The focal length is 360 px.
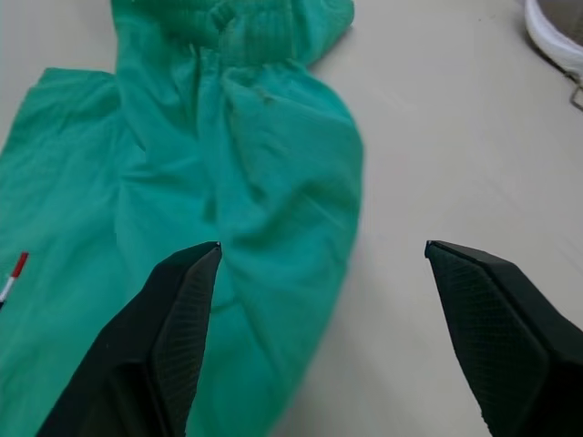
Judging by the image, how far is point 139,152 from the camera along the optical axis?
0.226 m

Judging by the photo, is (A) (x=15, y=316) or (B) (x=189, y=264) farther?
(A) (x=15, y=316)

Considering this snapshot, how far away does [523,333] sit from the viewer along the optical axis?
0.063 metres

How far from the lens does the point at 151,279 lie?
0.247 feet

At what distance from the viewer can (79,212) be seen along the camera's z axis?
20.9 cm

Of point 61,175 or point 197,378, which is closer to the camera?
point 197,378

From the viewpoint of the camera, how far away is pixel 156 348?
0.192ft

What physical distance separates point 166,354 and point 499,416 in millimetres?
65

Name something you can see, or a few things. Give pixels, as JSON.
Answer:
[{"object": "shoe", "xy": [556, 36]}]

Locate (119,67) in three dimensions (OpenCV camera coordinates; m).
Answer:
(-0.115, -0.104, 0.246)

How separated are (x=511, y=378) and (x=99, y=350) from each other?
74mm

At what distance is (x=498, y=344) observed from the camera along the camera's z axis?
7.0cm

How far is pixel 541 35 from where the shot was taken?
0.434 meters

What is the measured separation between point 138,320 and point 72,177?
198 millimetres

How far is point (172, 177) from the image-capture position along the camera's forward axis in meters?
0.216

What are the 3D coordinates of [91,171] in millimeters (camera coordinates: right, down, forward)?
(-124, -30, 227)

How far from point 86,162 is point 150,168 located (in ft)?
0.161

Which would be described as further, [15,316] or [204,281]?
[15,316]
